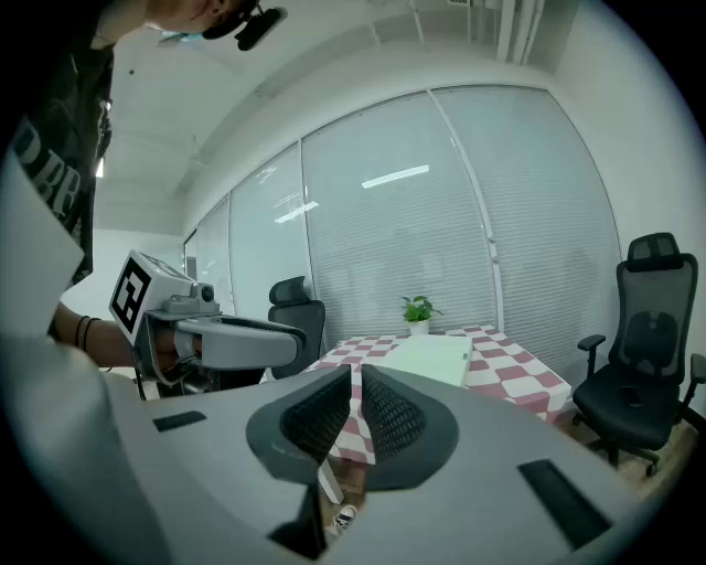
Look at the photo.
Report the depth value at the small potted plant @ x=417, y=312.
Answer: 764 mm
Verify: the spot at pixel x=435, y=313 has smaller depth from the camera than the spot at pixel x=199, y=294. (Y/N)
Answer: N
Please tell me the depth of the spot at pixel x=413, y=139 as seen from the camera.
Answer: 855 mm
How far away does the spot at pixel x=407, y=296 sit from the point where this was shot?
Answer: 915 mm
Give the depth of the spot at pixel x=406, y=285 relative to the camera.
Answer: 916 mm
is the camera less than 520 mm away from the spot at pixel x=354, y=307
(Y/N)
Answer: N
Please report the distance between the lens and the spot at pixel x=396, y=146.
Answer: 896 mm
